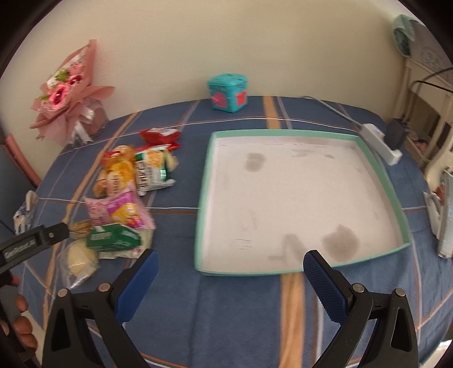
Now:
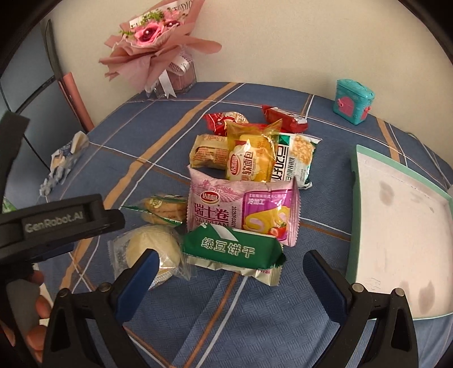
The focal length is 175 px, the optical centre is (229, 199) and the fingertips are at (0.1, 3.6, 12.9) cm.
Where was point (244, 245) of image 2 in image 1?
[107, 232]
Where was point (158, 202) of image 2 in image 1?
[76, 224]
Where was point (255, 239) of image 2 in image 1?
[112, 227]
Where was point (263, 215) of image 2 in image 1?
[118, 212]
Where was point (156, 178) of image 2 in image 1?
[83, 211]
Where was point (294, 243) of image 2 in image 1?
[154, 226]
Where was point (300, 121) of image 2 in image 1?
[166, 133]
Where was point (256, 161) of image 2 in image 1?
[121, 179]
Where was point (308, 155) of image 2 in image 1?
[159, 161]
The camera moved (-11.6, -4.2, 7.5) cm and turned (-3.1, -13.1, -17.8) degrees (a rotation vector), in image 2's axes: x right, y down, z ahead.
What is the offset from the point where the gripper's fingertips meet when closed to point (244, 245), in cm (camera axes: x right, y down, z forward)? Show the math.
Same point in image 1: (107, 232)
Lens distortion: too large to triangulate
Depth by eye ≈ 11.7 cm
Right of the camera ≈ 1.1 cm
Down from the camera ≈ 3.2 cm
From the fingertips = (right, down, depth) − fingertips = (1.1, 3.2, 11.7) − (0.1, 3.6, 12.9) = (1.0, -0.4, -1.2) cm
Would closing now pinch that exact spot? yes
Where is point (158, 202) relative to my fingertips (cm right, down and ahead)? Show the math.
Same point in image 1: (76, 224)
Lens distortion: too large to triangulate
Depth by eye ≈ 15.8 cm
Right of the camera ≈ -6.8 cm
Down from the camera ≈ 0.3 cm
From the fingertips = (right, down, depth) − fingertips = (-6.8, 0.3, 15.8) − (0.1, 3.6, 12.9) = (-6.9, -3.3, 2.9) cm
Would closing now pinch that exact spot? no
